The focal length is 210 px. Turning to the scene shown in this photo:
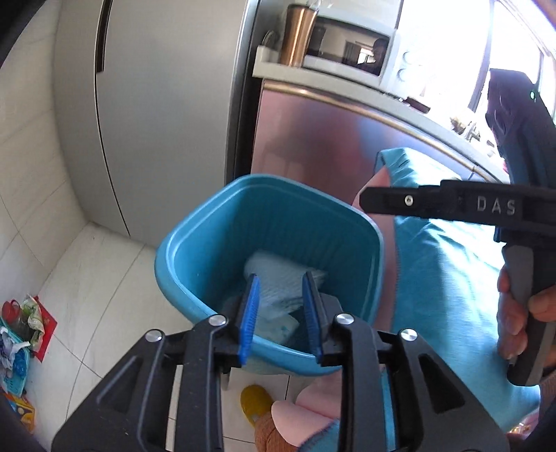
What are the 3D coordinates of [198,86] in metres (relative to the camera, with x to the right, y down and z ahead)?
(-0.194, -0.329, 0.405)

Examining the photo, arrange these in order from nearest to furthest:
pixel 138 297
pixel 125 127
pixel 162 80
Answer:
1. pixel 162 80
2. pixel 125 127
3. pixel 138 297

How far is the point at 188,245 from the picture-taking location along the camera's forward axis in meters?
0.195

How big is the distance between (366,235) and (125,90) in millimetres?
702

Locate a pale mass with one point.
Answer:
(278, 288)

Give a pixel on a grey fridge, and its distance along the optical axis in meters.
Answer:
[156,104], 0.438 meters

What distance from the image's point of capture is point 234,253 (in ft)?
1.006

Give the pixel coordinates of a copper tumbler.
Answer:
(298, 33)

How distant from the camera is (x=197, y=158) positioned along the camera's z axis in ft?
1.772

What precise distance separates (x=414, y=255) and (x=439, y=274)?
1.51 inches

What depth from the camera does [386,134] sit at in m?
0.497

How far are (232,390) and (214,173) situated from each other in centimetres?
70.7

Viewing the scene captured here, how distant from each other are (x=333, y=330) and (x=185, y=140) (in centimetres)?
57.8

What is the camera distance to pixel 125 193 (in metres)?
0.673

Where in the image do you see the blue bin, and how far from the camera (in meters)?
(195,239), 0.205 meters

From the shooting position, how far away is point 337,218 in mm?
258

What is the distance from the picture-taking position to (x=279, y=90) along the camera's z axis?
0.478m

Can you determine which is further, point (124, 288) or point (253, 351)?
point (124, 288)

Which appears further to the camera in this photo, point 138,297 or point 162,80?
point 138,297

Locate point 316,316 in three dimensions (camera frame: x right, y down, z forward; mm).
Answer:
(16, 39, 85)

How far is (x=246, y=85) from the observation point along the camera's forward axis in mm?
481
